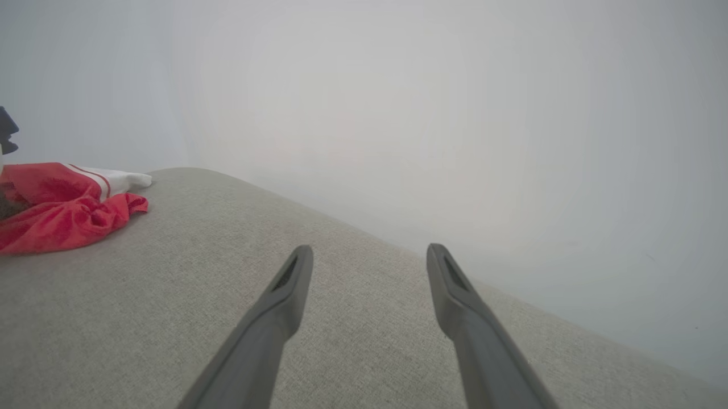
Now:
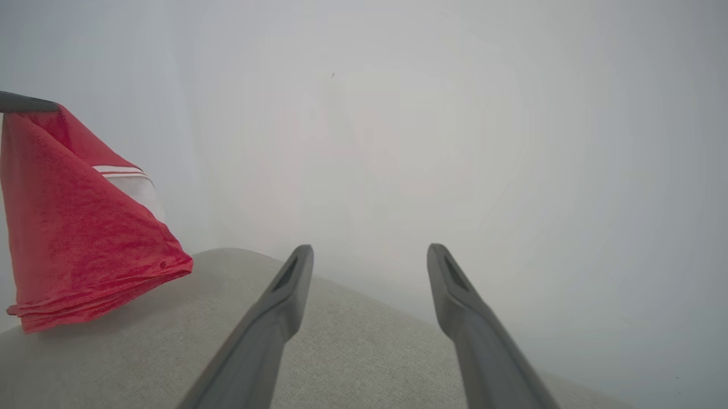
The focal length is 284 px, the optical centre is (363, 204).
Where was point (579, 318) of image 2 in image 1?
[588, 262]
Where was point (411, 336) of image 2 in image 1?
[382, 272]
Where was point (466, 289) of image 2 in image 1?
on the gripper
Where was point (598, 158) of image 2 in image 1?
[650, 47]
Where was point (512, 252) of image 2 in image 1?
[516, 180]
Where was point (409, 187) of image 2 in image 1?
[396, 98]
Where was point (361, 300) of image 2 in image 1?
[329, 231]
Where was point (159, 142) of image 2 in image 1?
[117, 55]
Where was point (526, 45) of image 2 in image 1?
out of view
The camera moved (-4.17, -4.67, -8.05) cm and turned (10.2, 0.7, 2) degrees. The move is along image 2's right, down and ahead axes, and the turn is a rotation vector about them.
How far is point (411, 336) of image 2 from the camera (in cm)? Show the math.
In image 1: (382, 272)
Lens distortion: small
Without the rotation = (382, 272) rotated by (-10.2, -0.7, -2) degrees = (383, 328)
Shift in x = 383 - 411 = -28 px
Pixels from centre = 383 - 363 = 20 px
Depth = (focal length * move right - pixels from centre * move ahead) / shift = (284 * (-4.17) - 20 * (-8.05)) / (-28) = (-1184.28 - (-161)) / (-28) = -1023.28 / (-28) = 36.5 cm
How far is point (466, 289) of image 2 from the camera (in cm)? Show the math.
In image 1: it moves with the camera, so can't triangulate
Depth by eye ~ 8.4 cm
